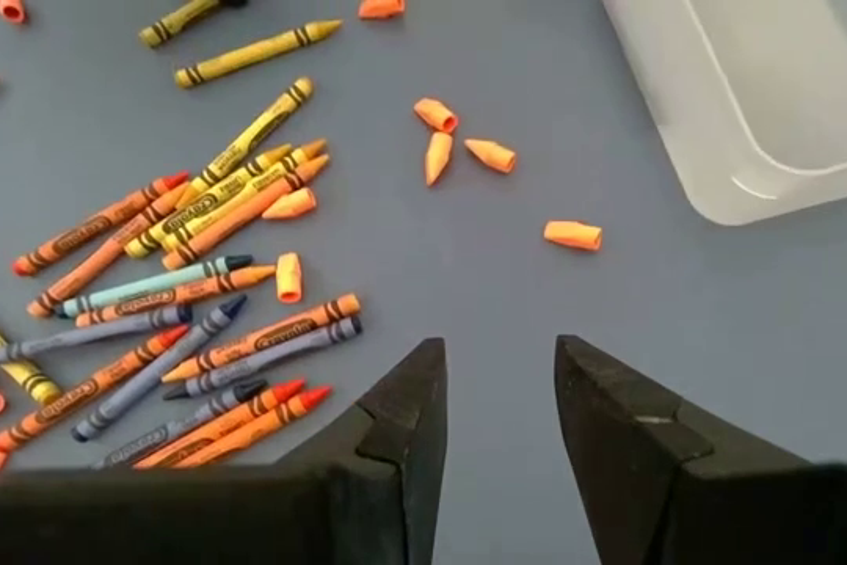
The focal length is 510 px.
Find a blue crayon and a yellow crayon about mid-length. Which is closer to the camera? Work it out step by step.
Blue crayon: pixel (112, 408), depth ≈ 21.9 cm
Yellow crayon about mid-length: pixel (314, 32), depth ≈ 27.0 cm
Comparison: 21.9 < 27.0
Closer to the camera: blue crayon
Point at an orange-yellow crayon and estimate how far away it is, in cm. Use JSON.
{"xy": [289, 410], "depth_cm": 21.5}
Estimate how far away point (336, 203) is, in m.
0.246
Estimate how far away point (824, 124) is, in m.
0.239
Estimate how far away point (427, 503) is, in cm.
8.1
